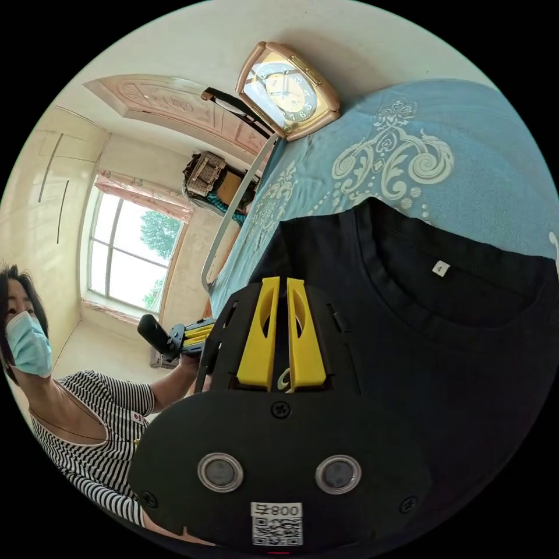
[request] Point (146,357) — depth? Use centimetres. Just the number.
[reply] 296.9
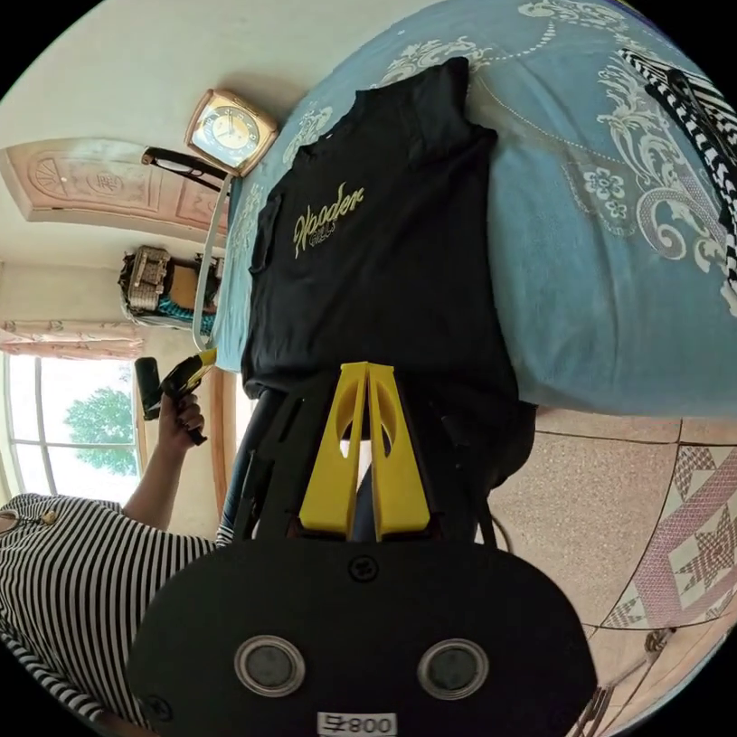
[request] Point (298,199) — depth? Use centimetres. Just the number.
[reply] 55.1
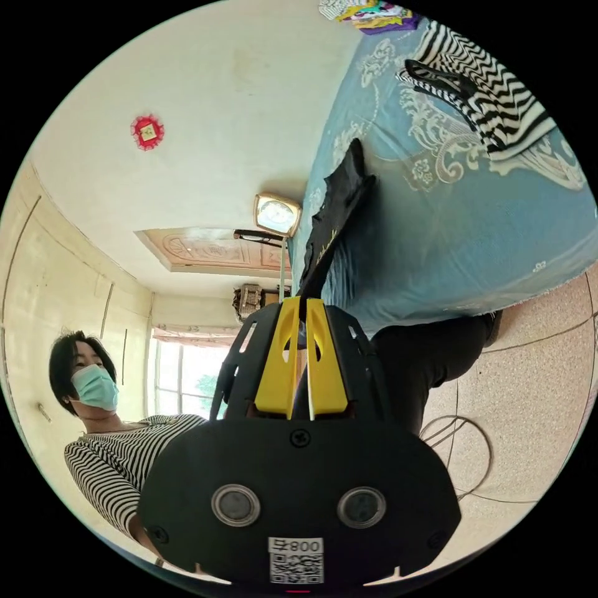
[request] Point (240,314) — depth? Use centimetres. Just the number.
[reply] 288.1
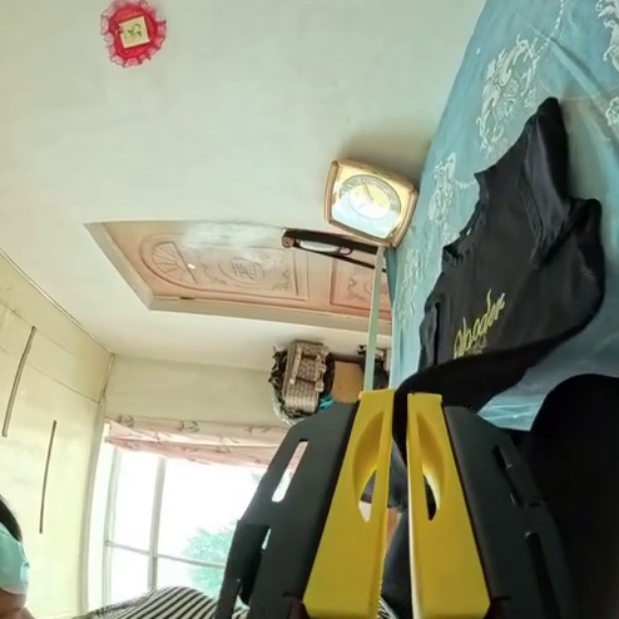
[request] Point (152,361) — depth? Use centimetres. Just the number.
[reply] 406.4
